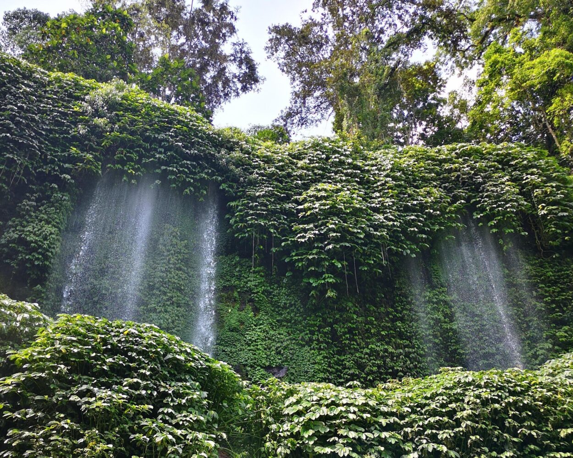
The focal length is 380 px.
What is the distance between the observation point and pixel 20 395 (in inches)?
134

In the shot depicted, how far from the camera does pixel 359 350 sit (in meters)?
8.11

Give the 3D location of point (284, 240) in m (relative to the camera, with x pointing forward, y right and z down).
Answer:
(9.16, -0.05, 0.28)

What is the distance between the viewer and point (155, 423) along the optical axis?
139 inches

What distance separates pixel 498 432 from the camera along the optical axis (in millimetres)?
4730

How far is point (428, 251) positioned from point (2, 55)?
11.3 m

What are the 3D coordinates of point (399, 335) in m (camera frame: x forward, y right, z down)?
(8.55, 2.51, 2.38)

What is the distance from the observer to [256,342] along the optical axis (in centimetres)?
804

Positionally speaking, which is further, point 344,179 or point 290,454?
point 344,179

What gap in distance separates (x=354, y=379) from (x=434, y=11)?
17.3 meters

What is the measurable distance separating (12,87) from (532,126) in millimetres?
16714

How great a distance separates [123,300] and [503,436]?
6923mm

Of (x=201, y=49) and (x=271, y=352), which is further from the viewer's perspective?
(x=201, y=49)

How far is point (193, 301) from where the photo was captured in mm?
8539

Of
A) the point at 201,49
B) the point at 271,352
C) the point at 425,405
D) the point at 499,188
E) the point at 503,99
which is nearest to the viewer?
the point at 425,405

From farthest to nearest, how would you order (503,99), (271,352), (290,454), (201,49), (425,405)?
(201,49)
(503,99)
(271,352)
(425,405)
(290,454)

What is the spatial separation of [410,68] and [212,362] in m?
18.5

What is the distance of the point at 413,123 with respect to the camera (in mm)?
19719

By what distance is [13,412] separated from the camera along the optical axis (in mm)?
3338

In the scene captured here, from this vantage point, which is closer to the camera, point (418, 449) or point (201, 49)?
point (418, 449)

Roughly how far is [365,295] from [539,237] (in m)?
5.07

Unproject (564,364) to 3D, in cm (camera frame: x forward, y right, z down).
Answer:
(662, 480, 234)

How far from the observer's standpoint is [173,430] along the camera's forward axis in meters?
3.53
